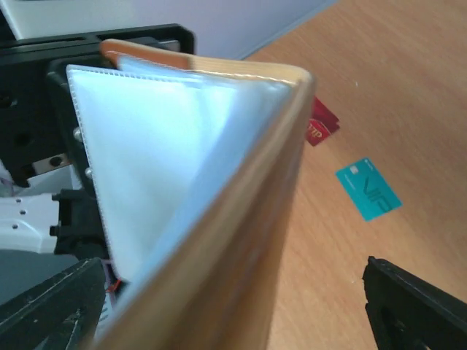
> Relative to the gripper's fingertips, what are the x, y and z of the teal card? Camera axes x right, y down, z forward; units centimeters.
(19.2, -0.6, 30.1)
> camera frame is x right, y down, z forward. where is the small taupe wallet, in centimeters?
(-1.2, -1.1, 8.9)
